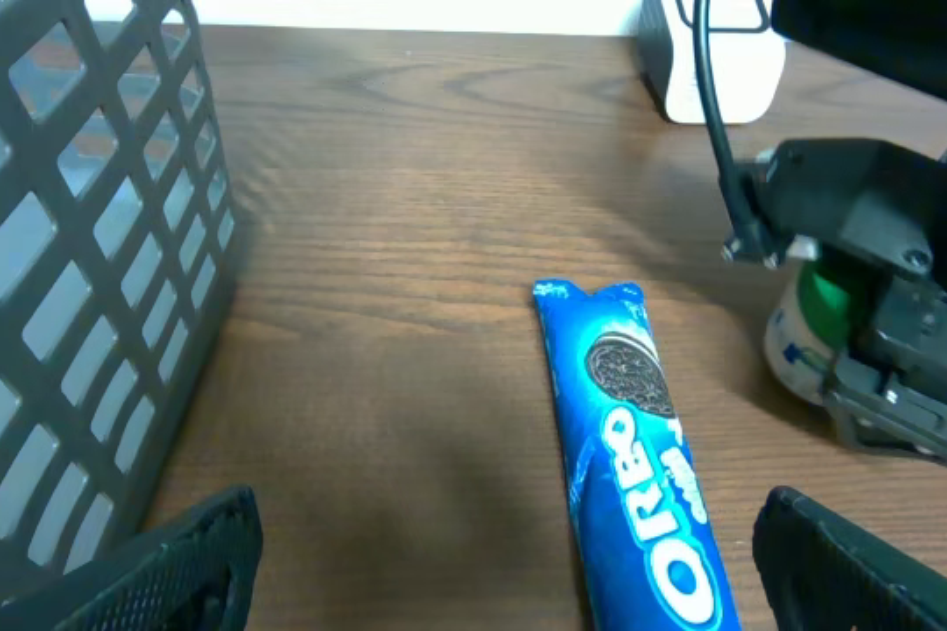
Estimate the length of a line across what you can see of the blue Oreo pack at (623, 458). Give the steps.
Physical size ≈ 5.1 cm
Endpoints: (566, 472), (684, 444)
Size in pixels = √((684 − 566)² + (472 − 444)²) = 121 px
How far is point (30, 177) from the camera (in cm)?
12.8
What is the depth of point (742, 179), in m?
0.235
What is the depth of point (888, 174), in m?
0.207
